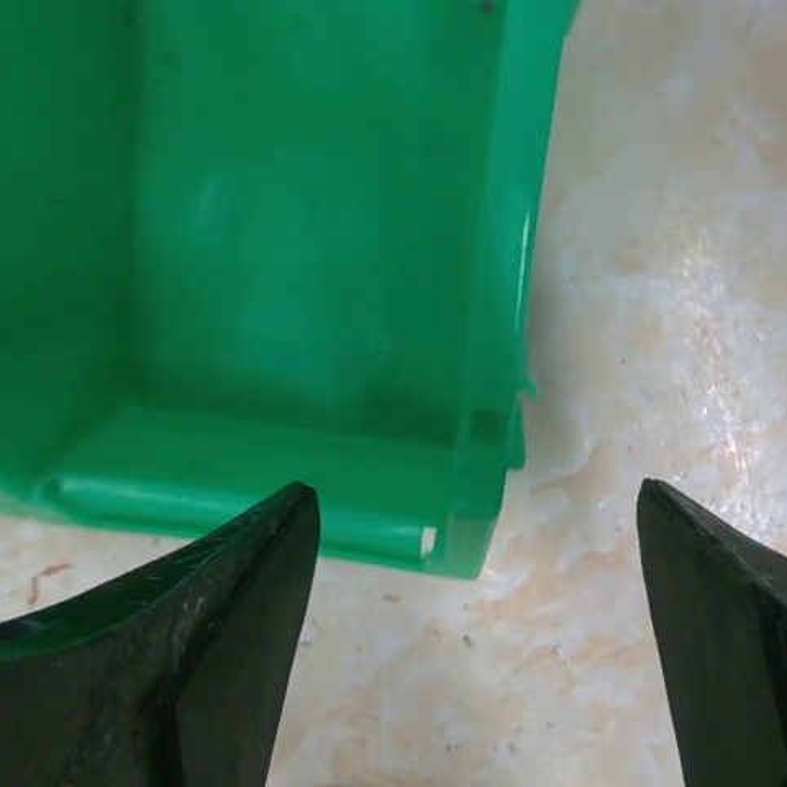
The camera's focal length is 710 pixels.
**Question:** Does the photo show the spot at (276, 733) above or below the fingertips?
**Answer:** Below

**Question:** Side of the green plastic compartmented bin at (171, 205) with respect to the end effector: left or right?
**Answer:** Left

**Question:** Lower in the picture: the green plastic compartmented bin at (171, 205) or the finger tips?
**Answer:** The finger tips

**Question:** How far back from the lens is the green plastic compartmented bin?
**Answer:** 197 mm

